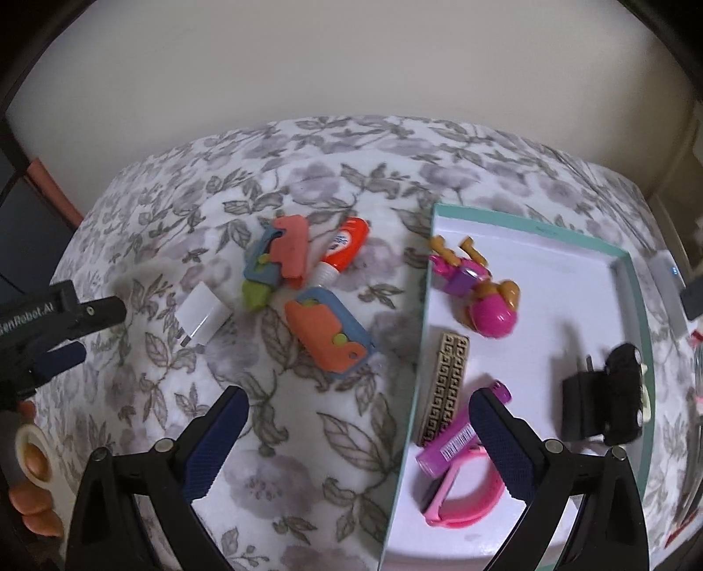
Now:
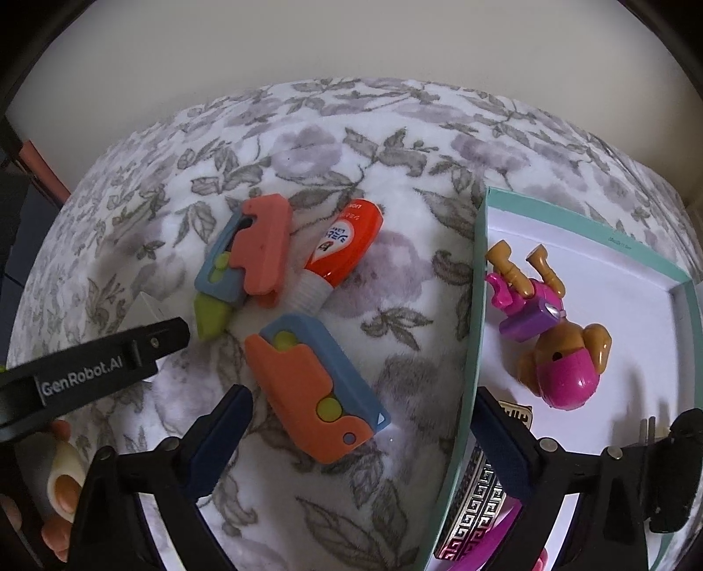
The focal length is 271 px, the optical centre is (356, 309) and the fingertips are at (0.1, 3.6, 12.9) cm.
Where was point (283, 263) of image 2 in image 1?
[305, 260]
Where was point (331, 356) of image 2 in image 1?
[340, 311]
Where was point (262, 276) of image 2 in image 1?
[294, 266]
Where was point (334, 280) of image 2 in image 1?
[339, 268]
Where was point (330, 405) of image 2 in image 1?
[340, 337]
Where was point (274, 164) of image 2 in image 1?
[291, 193]
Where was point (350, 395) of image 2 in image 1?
[353, 332]
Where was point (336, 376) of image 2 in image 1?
[344, 321]
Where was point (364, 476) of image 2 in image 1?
[363, 391]
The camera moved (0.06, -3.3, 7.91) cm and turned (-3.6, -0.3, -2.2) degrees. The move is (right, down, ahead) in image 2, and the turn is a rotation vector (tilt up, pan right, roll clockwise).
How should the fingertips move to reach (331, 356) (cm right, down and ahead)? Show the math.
Same point in image 1: (340, 311)
Lens distortion: small
Without the rotation = (340, 311) rotated by (3.6, 0.3, 2.2) degrees = (342, 293)
Parallax in y = 293 - 356 = -63 px
Pixels from centre = 293 - 309 = -16 px
Depth = (focal length * move down - pixels from centre * move ahead) / parallax = (271 * (-3.3) - (-16) * 7.91) / (-63) = (-894.3 - (-126.56)) / (-63) = -767.74 / (-63) = 12.2 cm
Right of the camera = (x - centre x) * depth / focal length = (331 - 356) * 12.2 / 271 = -1.1 cm
Down from the camera = (y - centre y) * depth / focal length = (356 - 309) * 12.2 / 271 = 2.1 cm
Offset = (right, down, depth) - fingertips = (-1.1, 2.1, 12.2) - (0.1, 3.6, 12.9) = (-1.2, -1.5, -0.7) cm
Would closing now pinch that exact spot? maybe
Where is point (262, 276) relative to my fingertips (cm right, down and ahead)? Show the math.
Same point in image 1: (294, 266)
Lens distortion: small
Without the rotation = (294, 266) rotated by (3.6, 0.3, 2.2) degrees = (297, 246)
Parallax in x = 297 - 262 = 35 px
Pixels from centre = 297 - 356 = -59 px
Depth = (focal length * move right - pixels from centre * move ahead) / parallax = (271 * 0.06 - (-59) * 7.91) / 35 = (16.26 - (-466.69)) / 35 = 482.95 / 35 = 13.8 cm
Right of the camera: about -5.0 cm
Down from the camera: about -1.8 cm
Offset = (right, down, depth) - fingertips = (-5.0, -1.8, 13.8) - (0.1, 3.6, 12.9) = (-5.1, -5.4, 0.9) cm
Would closing now pinch that exact spot? no
